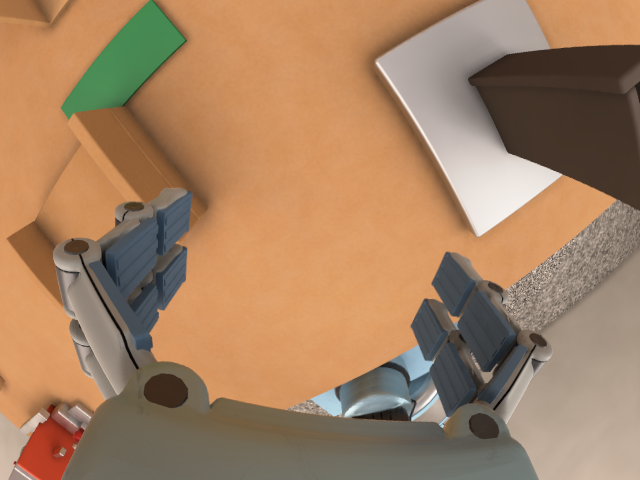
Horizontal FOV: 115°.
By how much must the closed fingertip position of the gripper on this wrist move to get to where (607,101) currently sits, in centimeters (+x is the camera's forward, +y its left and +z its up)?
(1.3, -23.1, 12.2)

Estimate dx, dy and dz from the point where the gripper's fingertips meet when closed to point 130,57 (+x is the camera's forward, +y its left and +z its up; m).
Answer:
(0.215, 0.281, 0.286)

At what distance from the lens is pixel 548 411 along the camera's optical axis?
119.4cm

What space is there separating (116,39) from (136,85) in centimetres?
9.0

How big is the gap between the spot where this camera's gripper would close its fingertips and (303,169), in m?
0.332

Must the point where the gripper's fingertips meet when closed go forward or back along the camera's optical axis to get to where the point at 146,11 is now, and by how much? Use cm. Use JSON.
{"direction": "forward", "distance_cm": 18.7}

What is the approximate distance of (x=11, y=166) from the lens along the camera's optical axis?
0.420m

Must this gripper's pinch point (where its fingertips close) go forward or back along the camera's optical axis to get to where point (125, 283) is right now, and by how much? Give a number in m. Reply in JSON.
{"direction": "back", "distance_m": 0.063}

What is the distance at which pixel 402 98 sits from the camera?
1.263 feet

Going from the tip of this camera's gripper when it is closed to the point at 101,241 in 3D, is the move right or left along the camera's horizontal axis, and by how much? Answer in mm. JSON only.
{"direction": "left", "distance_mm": 62}

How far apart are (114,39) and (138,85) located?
0.094 m

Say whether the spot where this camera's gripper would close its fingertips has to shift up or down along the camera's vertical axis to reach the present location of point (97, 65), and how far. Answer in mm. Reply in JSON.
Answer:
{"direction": "up", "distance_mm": 287}

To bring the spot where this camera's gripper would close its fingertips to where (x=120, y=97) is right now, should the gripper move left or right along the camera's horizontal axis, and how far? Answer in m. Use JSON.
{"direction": "left", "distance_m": 0.303}

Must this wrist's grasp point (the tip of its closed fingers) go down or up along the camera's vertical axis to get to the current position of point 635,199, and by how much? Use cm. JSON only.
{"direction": "up", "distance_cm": 4.9}

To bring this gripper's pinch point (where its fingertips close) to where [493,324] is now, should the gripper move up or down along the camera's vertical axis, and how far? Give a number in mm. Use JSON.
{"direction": "down", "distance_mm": 17}

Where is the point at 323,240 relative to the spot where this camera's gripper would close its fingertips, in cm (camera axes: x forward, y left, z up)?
(35.9, -0.9, 1.2)

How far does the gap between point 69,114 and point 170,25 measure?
23.1 cm

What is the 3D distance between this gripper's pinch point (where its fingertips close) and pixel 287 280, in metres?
0.397

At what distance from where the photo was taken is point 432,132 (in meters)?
0.404

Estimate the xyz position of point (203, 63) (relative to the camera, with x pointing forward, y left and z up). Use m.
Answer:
(0.386, 0.166, 0.252)
